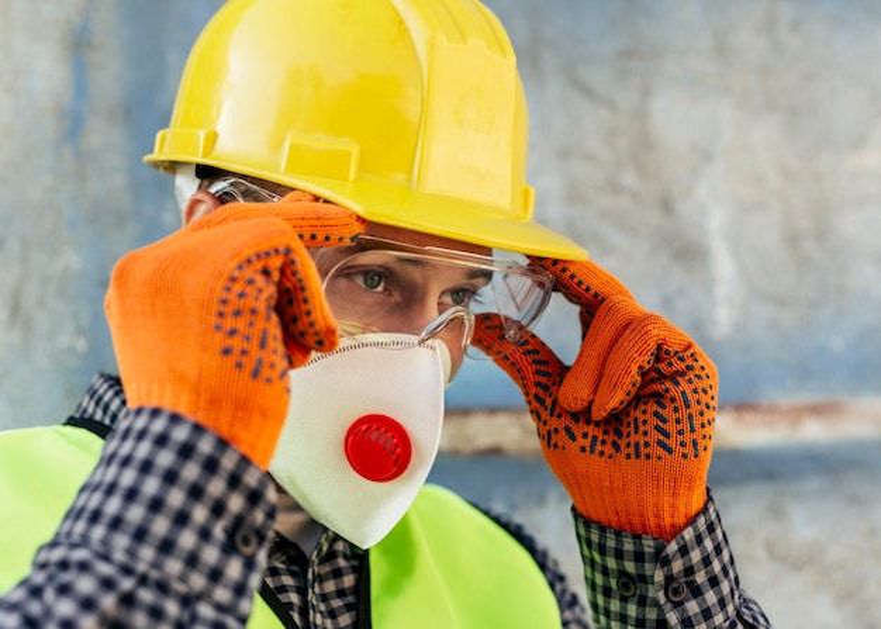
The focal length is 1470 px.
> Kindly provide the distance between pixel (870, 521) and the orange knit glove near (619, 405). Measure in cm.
It's about 37.3 cm.
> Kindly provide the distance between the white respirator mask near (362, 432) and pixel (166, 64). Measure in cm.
It's about 43.8 cm.
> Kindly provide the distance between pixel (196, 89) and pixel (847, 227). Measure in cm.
It's about 55.9 cm.
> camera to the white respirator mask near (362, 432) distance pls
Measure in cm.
Close to 77.9 cm.
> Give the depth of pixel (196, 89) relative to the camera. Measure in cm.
Pixel (196, 89) sits about 87.3 cm away.
